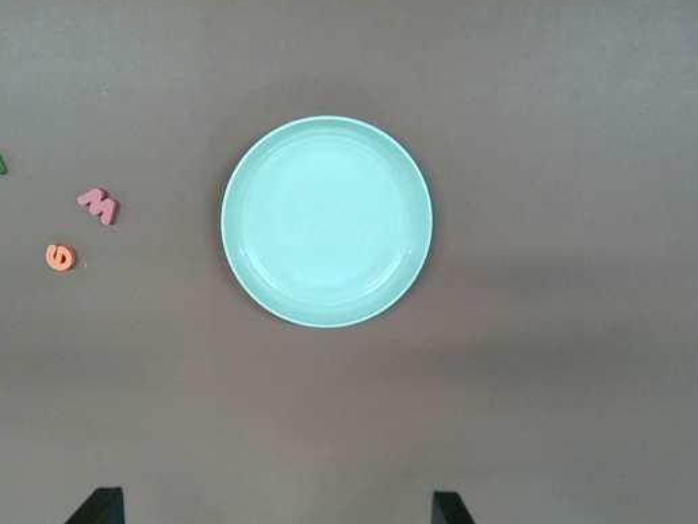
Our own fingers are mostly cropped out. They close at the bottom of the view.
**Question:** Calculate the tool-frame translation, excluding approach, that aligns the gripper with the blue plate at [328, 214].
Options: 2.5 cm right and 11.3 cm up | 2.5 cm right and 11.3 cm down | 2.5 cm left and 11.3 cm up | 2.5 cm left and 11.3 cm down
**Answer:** 2.5 cm right and 11.3 cm up

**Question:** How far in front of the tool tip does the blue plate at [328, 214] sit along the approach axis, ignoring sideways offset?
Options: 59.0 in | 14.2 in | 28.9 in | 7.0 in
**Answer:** 14.2 in

